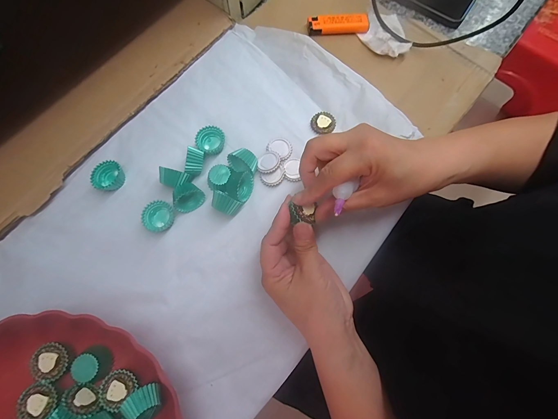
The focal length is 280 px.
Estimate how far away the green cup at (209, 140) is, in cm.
32.3
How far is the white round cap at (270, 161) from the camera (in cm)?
31.6
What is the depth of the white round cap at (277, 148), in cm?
32.4
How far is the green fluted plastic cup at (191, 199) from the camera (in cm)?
30.2
